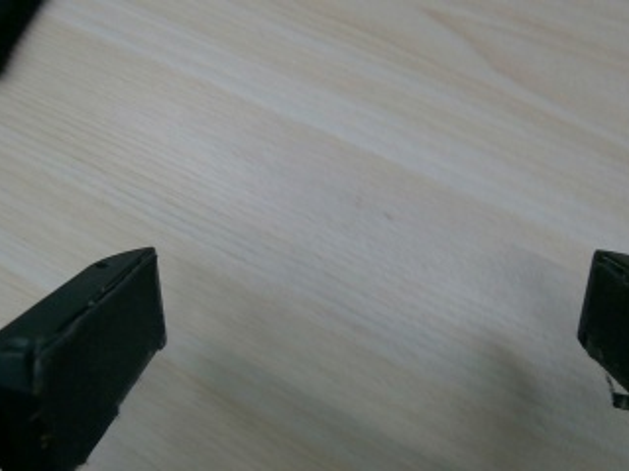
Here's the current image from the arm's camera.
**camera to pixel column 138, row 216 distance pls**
129mm

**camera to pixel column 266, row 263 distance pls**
122mm

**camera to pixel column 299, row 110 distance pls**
144mm

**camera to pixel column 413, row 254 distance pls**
123mm

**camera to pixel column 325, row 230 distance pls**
126mm

